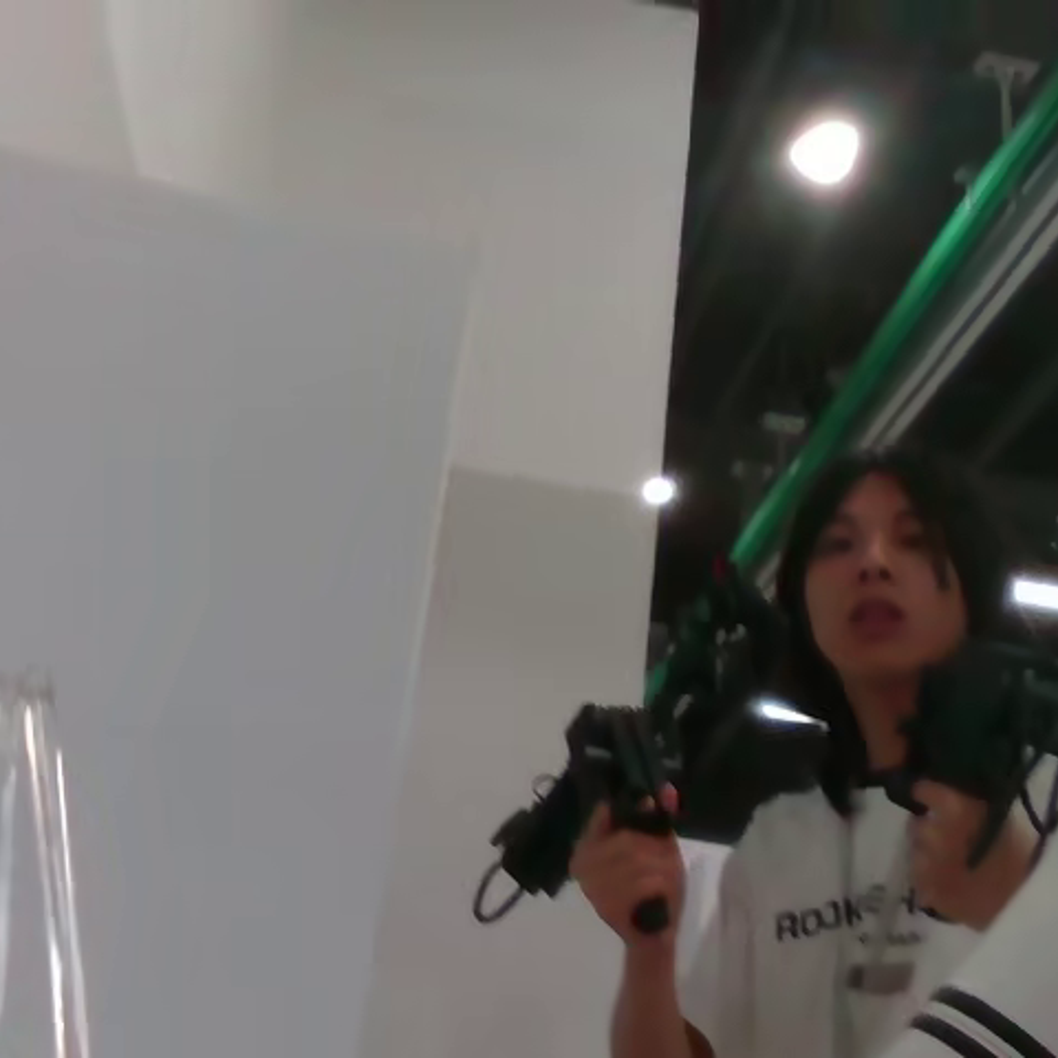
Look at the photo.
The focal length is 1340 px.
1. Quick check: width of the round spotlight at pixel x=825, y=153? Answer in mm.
~161 mm.
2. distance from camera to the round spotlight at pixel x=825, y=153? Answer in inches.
~146.8 in.
